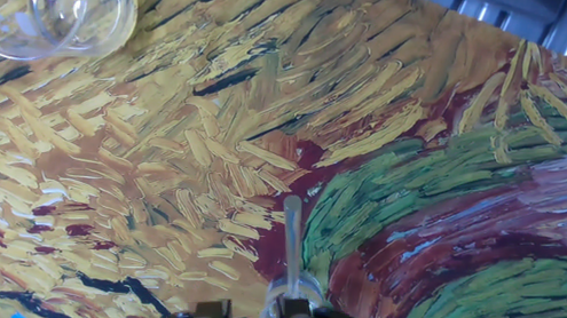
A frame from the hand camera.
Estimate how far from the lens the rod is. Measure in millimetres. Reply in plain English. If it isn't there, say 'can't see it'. Around 483 mm.
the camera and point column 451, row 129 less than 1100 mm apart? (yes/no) Yes.
